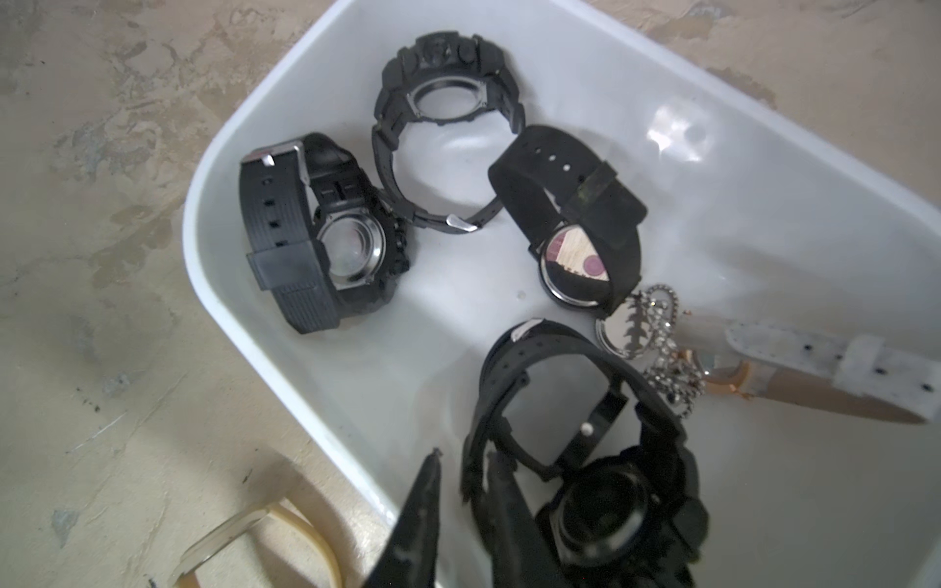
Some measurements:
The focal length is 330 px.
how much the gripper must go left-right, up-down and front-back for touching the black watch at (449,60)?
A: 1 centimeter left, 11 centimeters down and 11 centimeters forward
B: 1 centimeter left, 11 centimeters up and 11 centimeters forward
B
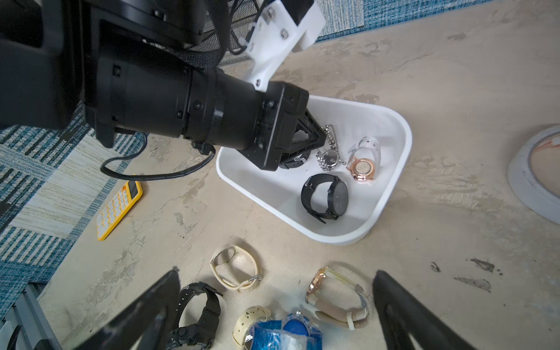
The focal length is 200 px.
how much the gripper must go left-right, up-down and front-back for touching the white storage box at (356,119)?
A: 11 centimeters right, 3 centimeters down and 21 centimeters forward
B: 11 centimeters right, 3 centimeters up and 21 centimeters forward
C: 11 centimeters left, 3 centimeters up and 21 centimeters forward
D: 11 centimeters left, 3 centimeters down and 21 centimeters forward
B
